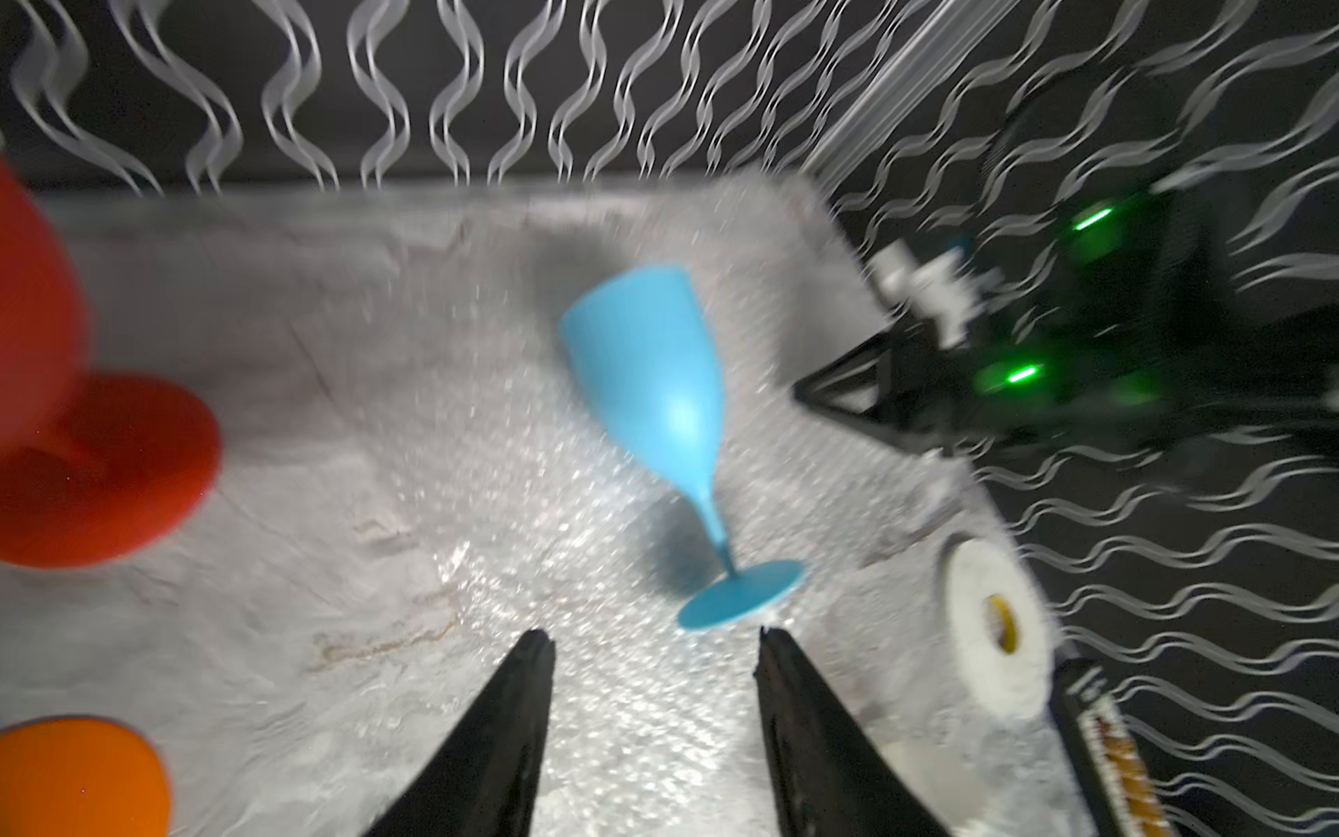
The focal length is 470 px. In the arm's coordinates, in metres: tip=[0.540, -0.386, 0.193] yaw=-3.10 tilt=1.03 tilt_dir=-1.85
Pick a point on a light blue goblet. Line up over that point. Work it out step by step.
Light blue goblet: at (634, 329)
Going straight down, the gripper lands at: (503, 665)
Offset right in the picture ≈ 0.028 m
Offset up in the picture ≈ 0.140 m
Picture right, in the arm's axes = (cos(yaw), sin(yaw)) = (cos(-3.10), sin(-3.10)) = (-0.999, -0.042)
Picture up, in the arm's axes = (-sin(yaw), cos(yaw)) = (0.042, -0.999)
Move = offset right × picture right + offset up × picture up = 0.028 × (-0.999, -0.042) + 0.140 × (0.042, -0.999) = (-0.022, -0.141) m
Target = tip + move = (0.540, -0.386) + (-0.022, -0.141) = (0.518, -0.527) m
Distance to move = √((-0.022)² + (-0.141)²) = 0.143 m
Lined up before the move (within 0.02 m)? 0.143 ≥ 0.02, so no
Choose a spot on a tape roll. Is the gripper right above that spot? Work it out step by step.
Tape roll: at (992, 605)
Going straight down, the gripper lands at: (503, 665)
Offset right in the picture ≈ 0.396 m
Offset up in the picture ≈ 0.039 m
Picture right, in the arm's axes = (cos(yaw), sin(yaw)) = (cos(-3.10), sin(-3.10)) = (-0.999, -0.042)
Picture up, in the arm's axes = (-sin(yaw), cos(yaw)) = (0.042, -0.999)
Move = offset right × picture right + offset up × picture up = 0.396 × (-0.999, -0.042) + 0.039 × (0.042, -0.999) = (-0.394, -0.056) m
Target = tip + move = (0.540, -0.386) + (-0.394, -0.056) = (0.146, -0.442) m
Distance to move = √((-0.394)² + (-0.056)²) = 0.398 m
Lined up (within 0.02 m)? 0.398 ≥ 0.02, so no
